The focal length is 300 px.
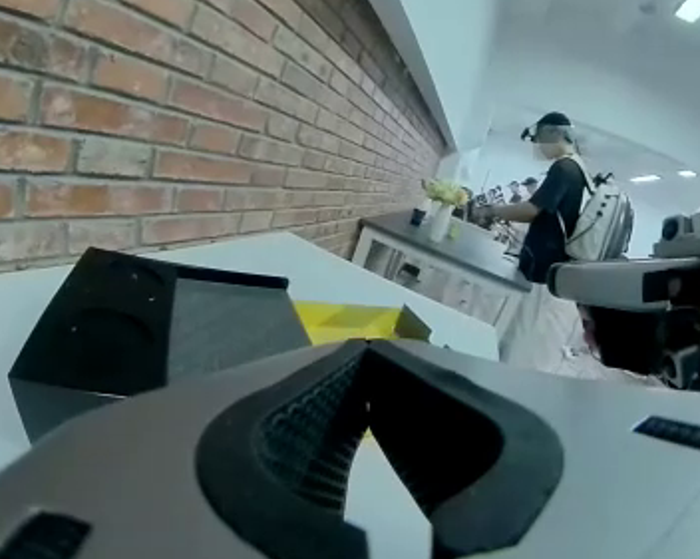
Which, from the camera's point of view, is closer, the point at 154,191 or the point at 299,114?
the point at 154,191

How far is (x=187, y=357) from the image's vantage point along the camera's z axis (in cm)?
24.6

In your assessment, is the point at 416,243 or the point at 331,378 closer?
the point at 331,378

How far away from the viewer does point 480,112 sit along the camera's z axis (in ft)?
8.297

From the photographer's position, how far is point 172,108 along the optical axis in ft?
1.213

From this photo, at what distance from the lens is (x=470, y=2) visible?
3.334ft

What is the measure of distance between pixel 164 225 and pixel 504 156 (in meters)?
3.974

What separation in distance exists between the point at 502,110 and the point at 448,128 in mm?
1367

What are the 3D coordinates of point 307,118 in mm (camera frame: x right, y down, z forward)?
(-112, -397, 672)

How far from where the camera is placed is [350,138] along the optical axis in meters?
0.923

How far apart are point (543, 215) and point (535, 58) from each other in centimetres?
210.7

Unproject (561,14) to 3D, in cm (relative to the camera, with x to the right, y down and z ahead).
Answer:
(213.4, -245.1, 179.2)

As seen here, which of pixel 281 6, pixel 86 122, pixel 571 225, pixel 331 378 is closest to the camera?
pixel 331 378

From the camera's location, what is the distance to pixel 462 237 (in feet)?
5.818

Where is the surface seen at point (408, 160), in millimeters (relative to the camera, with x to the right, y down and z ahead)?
(357, -709, 1684)

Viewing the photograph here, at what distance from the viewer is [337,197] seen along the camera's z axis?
1038 millimetres

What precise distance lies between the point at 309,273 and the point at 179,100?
0.410 meters

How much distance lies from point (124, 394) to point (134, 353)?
0.042 meters

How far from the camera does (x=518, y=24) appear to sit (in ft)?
6.628

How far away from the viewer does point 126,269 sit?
285 millimetres

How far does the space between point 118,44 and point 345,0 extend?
573 mm

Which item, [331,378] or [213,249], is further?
[213,249]

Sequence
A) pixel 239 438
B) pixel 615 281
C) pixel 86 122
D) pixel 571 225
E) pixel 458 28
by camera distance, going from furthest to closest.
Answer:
1. pixel 571 225
2. pixel 458 28
3. pixel 86 122
4. pixel 615 281
5. pixel 239 438
